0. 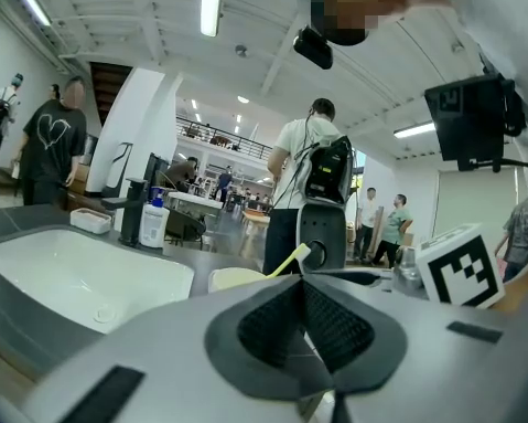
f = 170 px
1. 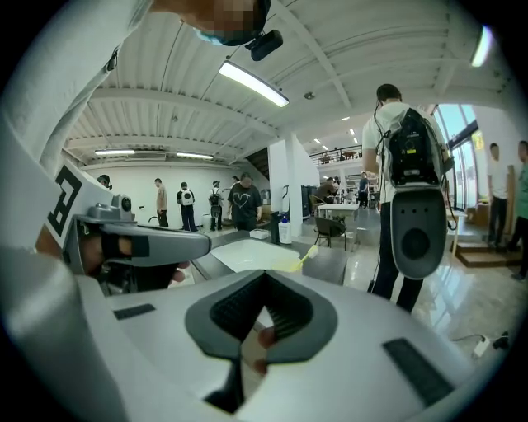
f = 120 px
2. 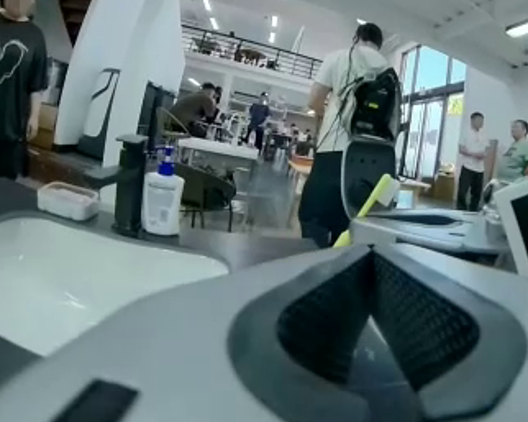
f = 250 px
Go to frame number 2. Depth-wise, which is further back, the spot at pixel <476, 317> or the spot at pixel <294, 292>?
the spot at pixel <294, 292>
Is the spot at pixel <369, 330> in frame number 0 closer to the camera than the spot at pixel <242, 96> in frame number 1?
yes
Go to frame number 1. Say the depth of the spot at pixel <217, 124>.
73.8 inches
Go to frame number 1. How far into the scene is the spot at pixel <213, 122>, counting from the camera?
70.4 inches
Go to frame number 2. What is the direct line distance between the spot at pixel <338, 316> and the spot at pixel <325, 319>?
0.3 inches
